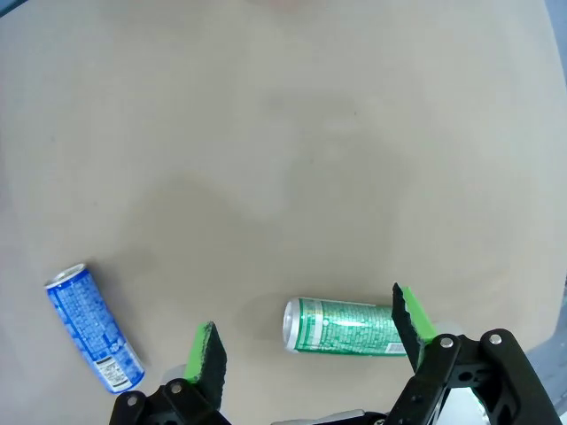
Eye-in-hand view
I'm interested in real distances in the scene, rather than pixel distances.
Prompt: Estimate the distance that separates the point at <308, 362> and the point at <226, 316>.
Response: 106 mm

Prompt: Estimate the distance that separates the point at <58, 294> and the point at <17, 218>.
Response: 112 mm

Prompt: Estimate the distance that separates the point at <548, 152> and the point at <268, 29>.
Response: 365 mm

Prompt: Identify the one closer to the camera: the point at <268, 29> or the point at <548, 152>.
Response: the point at <268, 29>

